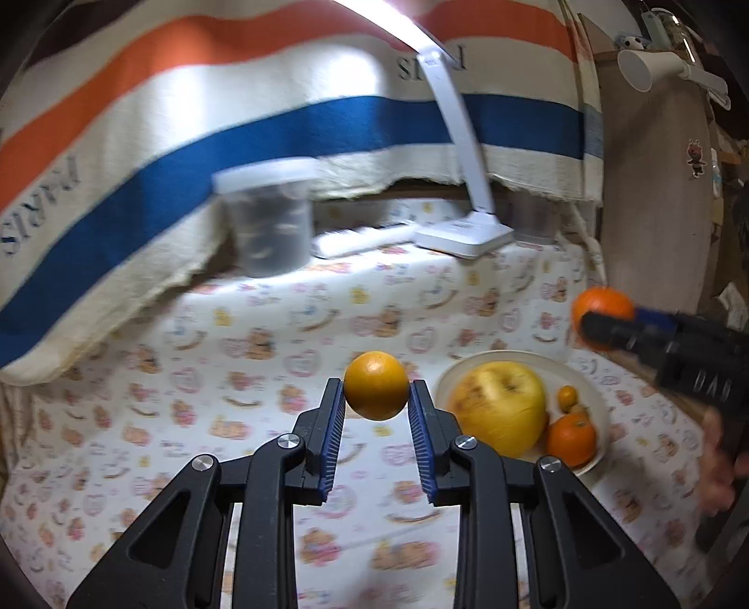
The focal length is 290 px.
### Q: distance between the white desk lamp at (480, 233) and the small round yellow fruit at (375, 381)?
The vector from the white desk lamp at (480, 233) to the small round yellow fruit at (375, 381) has a length of 25.8 centimetres.

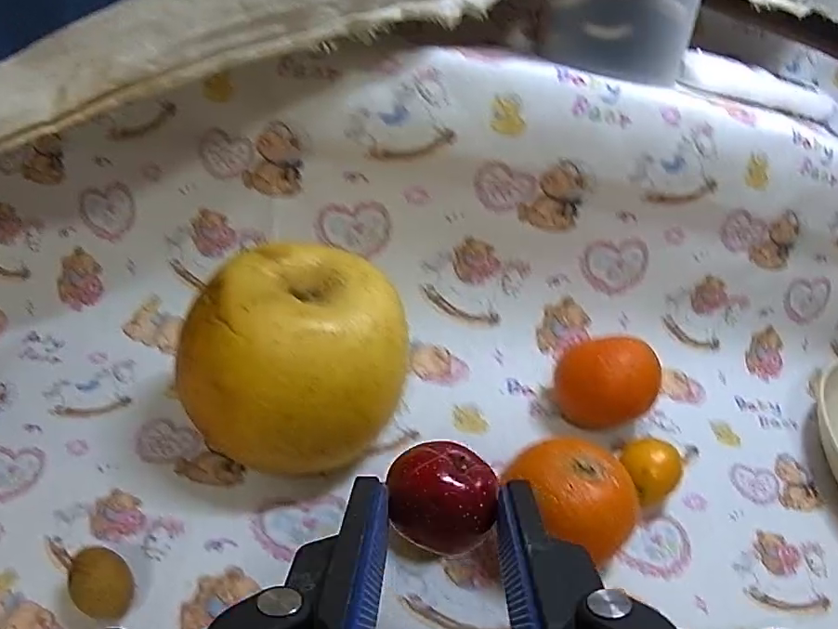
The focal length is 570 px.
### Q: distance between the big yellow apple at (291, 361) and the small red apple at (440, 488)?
The vector from the big yellow apple at (291, 361) to the small red apple at (440, 488) has a length of 7.3 centimetres.

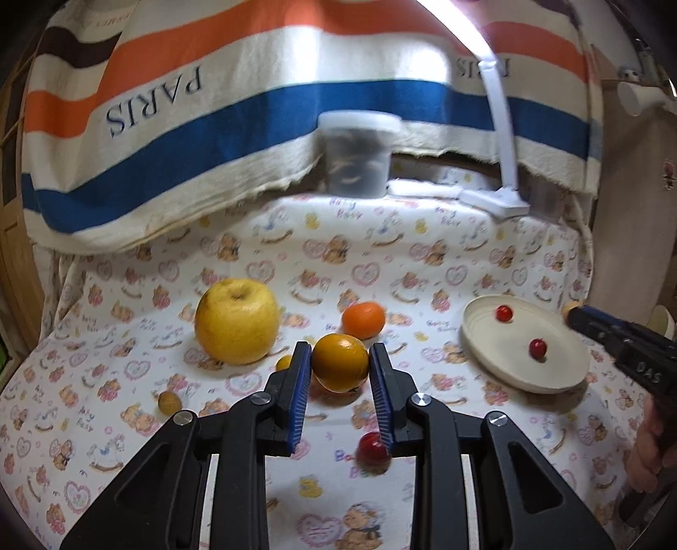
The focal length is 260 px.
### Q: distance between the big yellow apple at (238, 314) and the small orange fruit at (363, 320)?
The vector from the big yellow apple at (238, 314) to the small orange fruit at (363, 320) has a length of 12.9 centimetres.

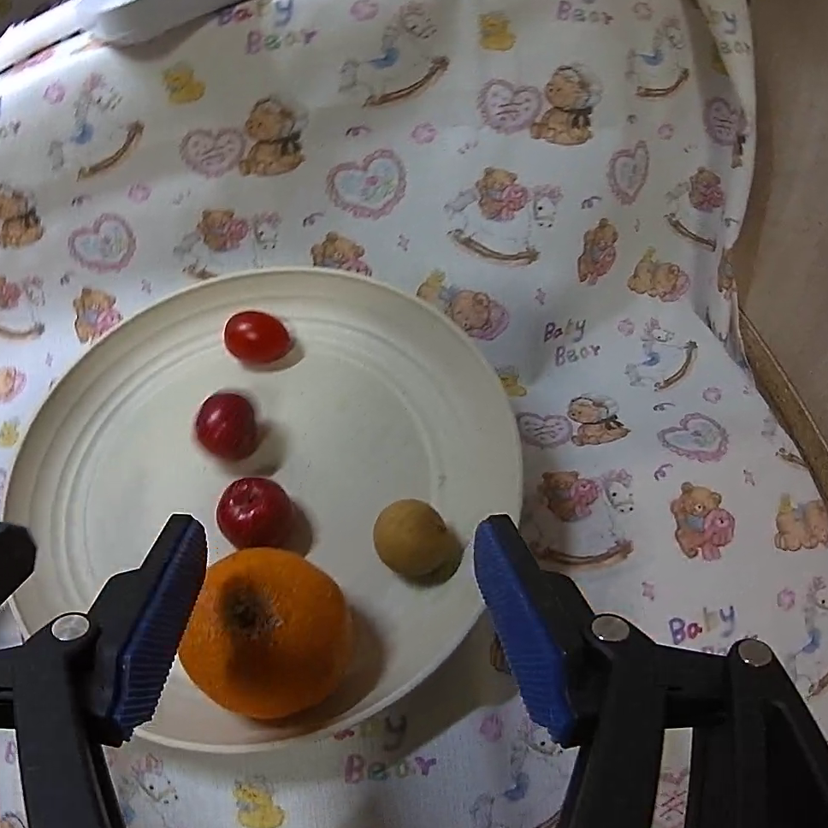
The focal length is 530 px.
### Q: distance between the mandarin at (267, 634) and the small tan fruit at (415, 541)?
The vector from the mandarin at (267, 634) to the small tan fruit at (415, 541) has a length of 5.4 centimetres.

